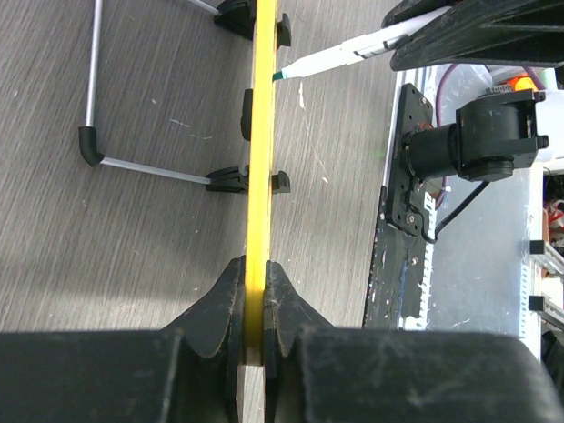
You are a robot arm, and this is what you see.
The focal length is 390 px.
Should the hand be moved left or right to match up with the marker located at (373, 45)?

Right.

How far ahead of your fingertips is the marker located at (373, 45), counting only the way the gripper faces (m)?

Around 0.083 metres.

